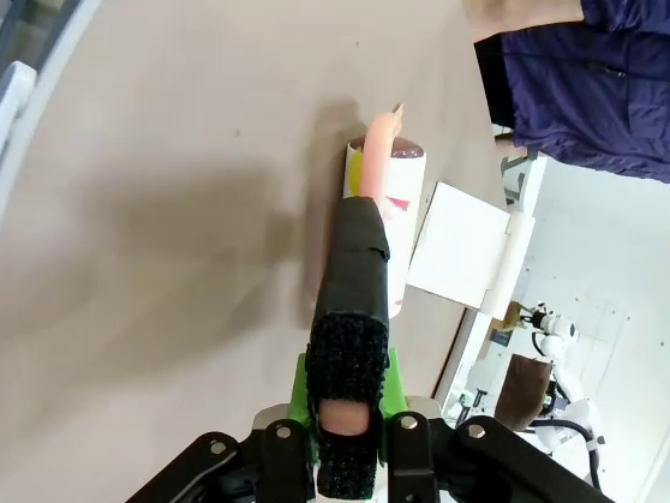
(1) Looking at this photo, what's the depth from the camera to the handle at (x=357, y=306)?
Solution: About 11.3 cm
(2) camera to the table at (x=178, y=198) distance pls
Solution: About 15.3 cm
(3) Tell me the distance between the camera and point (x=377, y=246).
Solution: About 14.8 cm
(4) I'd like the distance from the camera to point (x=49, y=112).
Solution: About 9.9 cm
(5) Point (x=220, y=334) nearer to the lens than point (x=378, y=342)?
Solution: No
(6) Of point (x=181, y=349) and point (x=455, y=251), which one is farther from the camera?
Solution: Point (x=455, y=251)
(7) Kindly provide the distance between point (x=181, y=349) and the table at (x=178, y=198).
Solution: About 6.7 cm
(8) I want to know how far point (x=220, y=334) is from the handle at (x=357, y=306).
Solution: About 10.6 cm
